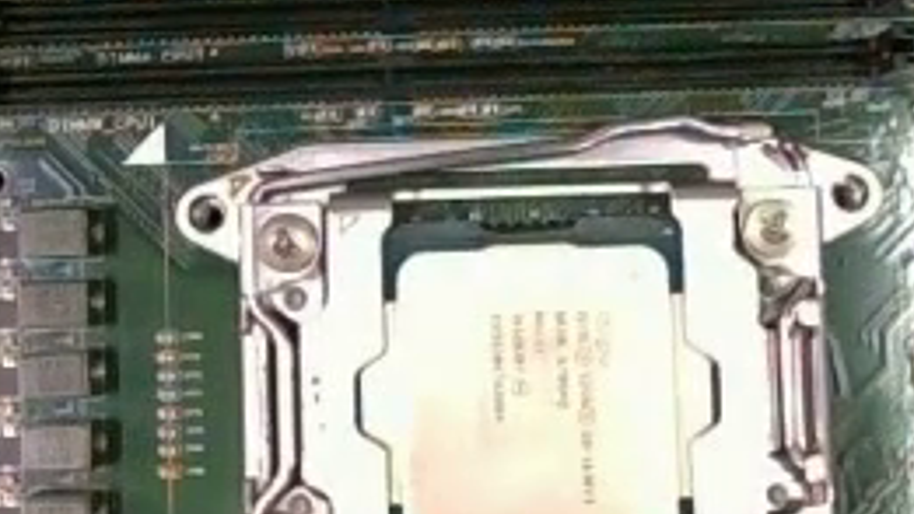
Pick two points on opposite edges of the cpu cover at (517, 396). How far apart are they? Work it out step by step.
Actual span ≈ 8.2 cm
Edge pixels: (245, 403), (826, 389)
Span in pixels = √((826 - 245)² + (403 - 389)²) = 581 px
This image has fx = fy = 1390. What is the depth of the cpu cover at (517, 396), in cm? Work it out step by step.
Depth = focal length · actual span / span in pixels = 1390 · 8.2 / 581 = 19.6 cm
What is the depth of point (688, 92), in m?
0.20
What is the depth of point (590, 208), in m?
0.20
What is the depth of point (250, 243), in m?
0.20
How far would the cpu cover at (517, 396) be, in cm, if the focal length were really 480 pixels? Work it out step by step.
Depth = focal length · actual span / span in pixels = 480 · 8.2 / 581 = 6.8 cm
